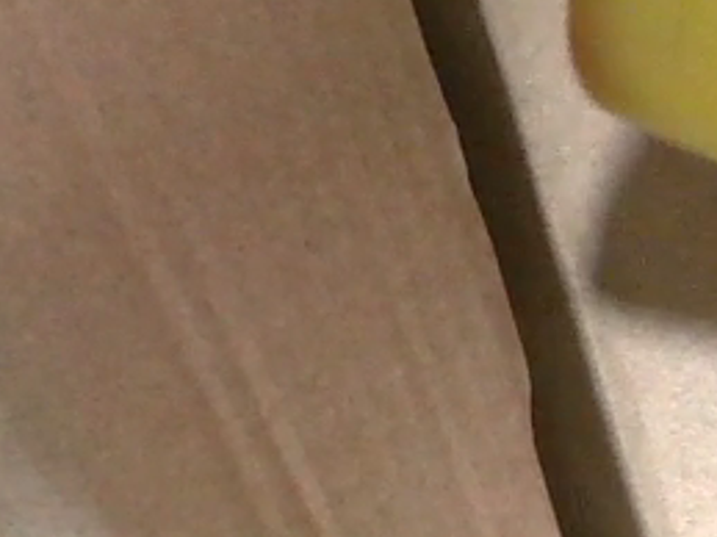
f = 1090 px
Estimate how far the point at (283, 292) lies from the point at (369, 286) in the physical scene. I need it in inches. Answer: 0.3 inches
What's the distance from my viewpoint to the point at (283, 292)? I need it in inches. Answer: 2.9 inches
How far away from the viewer does the point at (261, 267) sit? I need it in inches. Answer: 2.9 inches
How far is the point at (480, 269) located from the point at (593, 261)? I need it in inches. Answer: 0.3 inches
